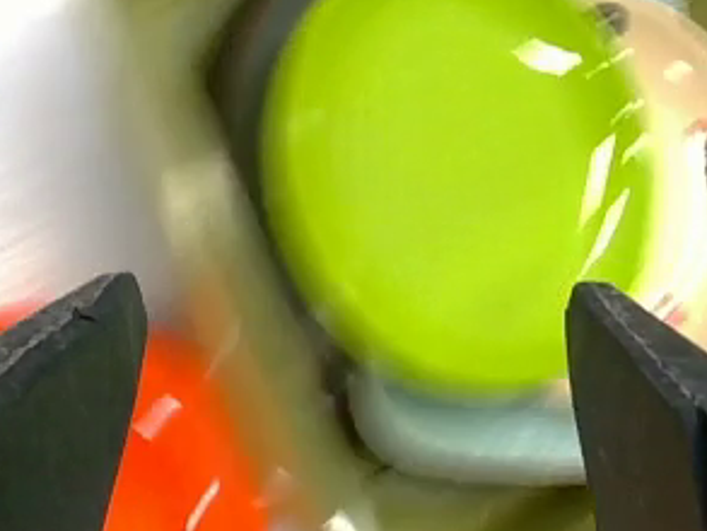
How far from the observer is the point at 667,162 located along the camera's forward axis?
33.7cm

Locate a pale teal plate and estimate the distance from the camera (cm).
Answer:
(464, 426), 32.4 cm

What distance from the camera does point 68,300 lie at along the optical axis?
0.437 ft

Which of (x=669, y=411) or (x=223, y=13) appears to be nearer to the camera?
(x=669, y=411)

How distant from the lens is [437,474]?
0.337m

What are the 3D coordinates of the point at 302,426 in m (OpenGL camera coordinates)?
(-0.011, -0.034, -0.210)

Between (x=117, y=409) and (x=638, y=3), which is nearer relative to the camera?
(x=117, y=409)

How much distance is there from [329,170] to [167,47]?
0.090 meters

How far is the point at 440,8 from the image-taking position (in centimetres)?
30.7

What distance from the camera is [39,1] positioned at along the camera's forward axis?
14.14 inches

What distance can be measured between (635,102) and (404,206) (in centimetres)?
9.9

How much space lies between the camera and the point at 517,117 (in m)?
0.312

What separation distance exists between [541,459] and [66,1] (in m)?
0.247

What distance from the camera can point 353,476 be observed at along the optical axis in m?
0.359

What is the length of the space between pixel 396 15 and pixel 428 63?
0.019m

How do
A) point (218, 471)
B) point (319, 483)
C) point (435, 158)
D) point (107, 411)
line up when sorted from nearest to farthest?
point (107, 411), point (319, 483), point (435, 158), point (218, 471)

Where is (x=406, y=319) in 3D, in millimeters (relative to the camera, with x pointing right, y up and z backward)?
(16, -16, -291)

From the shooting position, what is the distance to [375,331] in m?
0.288
